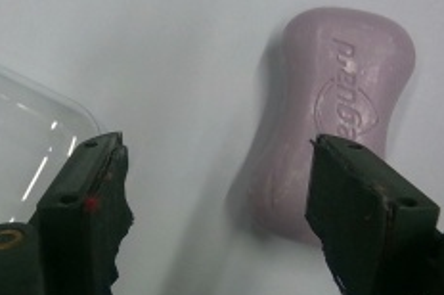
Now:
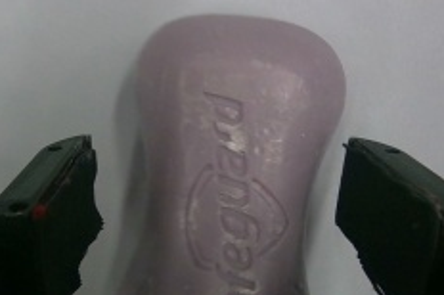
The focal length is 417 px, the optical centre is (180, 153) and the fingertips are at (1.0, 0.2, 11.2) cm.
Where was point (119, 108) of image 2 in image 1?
[261, 65]
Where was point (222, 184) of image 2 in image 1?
[339, 90]
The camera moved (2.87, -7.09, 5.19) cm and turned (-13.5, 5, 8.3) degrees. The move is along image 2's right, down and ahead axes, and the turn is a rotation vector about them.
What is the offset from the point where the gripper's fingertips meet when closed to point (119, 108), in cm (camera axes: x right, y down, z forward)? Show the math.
Same point in image 1: (261, 65)
Lens distortion: small
Without the rotation = (261, 65) rotated by (13.5, -5, -8.3) degrees = (207, -52)
Shift in y = -52 - 108 = -160 px
Pixels from centre = -52 - 153 = -205 px
Depth = (focal length * move down - pixels from centre * move ahead) / shift = (417 * (-7.09) - (-205) * 5.19) / (-160) = (-2956.53 - (-1063.95)) / (-160) = -1892.58 / (-160) = 11.8 cm
Right of the camera = (x - centre x) * depth / focal length = (119 - 180) * 11.8 / 417 = -1.7 cm
Down from the camera = (y - centre y) * depth / focal length = (108 - 153) * 11.8 / 417 = -1.3 cm
From the fingertips = (right, down, depth) - fingertips = (-1.7, -1.3, 11.8) - (1.0, 0.2, 11.2) = (-2.7, -1.5, 0.6) cm
Would closing now pinch that exact spot? maybe
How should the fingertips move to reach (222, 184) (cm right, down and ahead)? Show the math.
Same point in image 1: (339, 90)
Lens distortion: small
Without the rotation = (339, 90) rotated by (13.5, -5, -8.3) degrees = (290, -34)
Shift in y = -34 - 184 = -218 px
Pixels from centre = -34 - 153 = -187 px
Depth = (focal length * move down - pixels from centre * move ahead) / shift = (417 * (-7.09) - (-187) * 5.19) / (-218) = (-2956.53 - (-970.53)) / (-218) = -1986 / (-218) = 9.1 cm
Right of the camera = (x - centre x) * depth / focal length = (222 - 180) * 9.1 / 417 = 0.9 cm
Down from the camera = (y - centre y) * depth / focal length = (184 - 153) * 9.1 / 417 = 0.7 cm
From the fingertips = (right, down, depth) - fingertips = (0.9, 0.7, 9.1) - (1.0, 0.2, 11.2) = (-0.1, 0.5, -2.1) cm
Would closing now pinch that exact spot? yes
